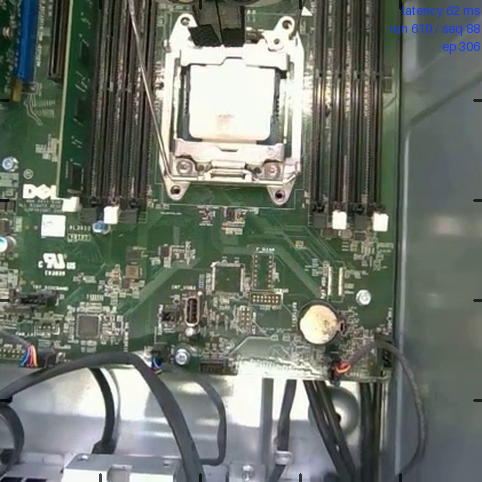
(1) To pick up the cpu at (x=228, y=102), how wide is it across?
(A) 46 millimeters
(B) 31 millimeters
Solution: (A)
